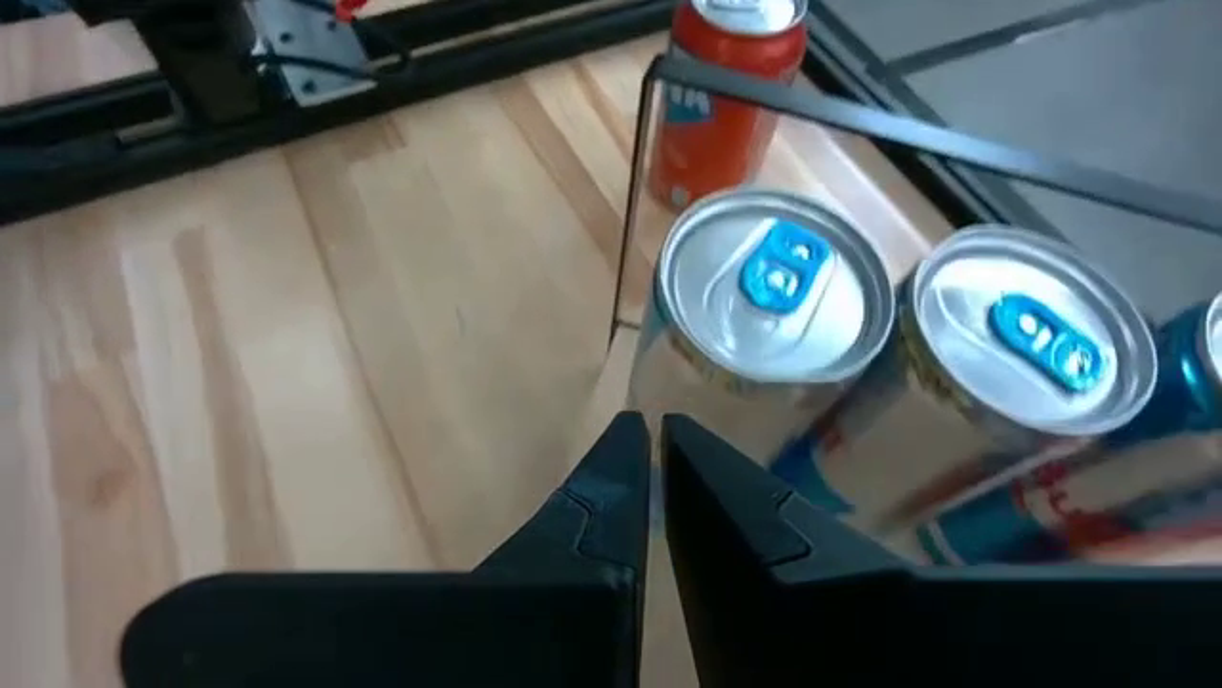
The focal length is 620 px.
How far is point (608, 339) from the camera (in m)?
0.33
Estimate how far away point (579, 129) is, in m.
0.41
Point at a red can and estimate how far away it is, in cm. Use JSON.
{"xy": [739, 35], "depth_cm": 27.4}
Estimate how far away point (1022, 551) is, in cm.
19.5
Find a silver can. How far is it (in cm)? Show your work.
Location: (770, 312)
Edge pixels: (654, 290), (874, 356)
Span in the image = √((874 − 654)² + (356 − 290)²) = 230 px
Real span ≈ 4.8 cm
Distance from the camera = focal length × real span ÷ span in the image = 620 × 4.8 ÷ 230 = 12.9 cm
